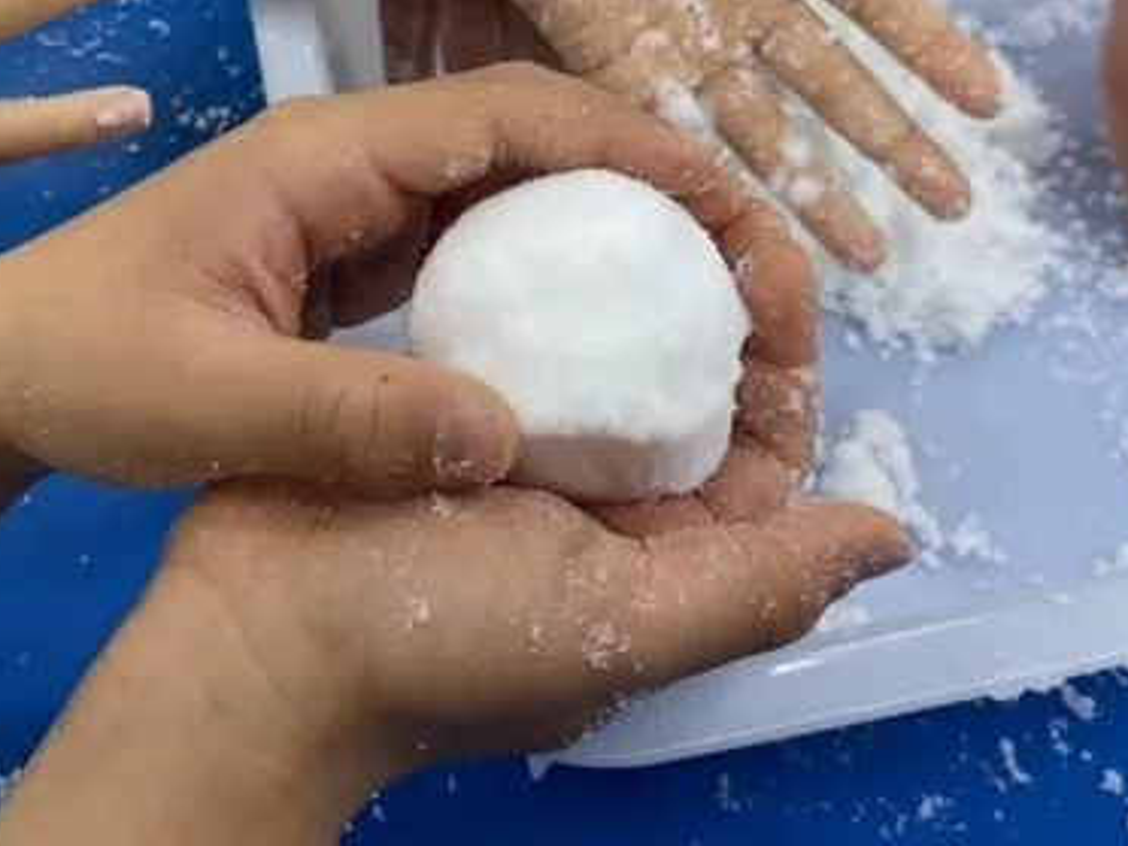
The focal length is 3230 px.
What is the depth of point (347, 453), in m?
0.483
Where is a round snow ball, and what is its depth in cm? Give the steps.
Location: (592, 332)
Edges: (477, 207), (714, 471)
Apparent size = √((714 − 477)² + (471 − 207)²) = 355 px
True size ≈ 5.8 cm
Depth = focal length × true size / apparent size = 3230 × 5.8 / 355 = 52.8 cm
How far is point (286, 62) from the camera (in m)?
0.616
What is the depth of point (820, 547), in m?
0.505
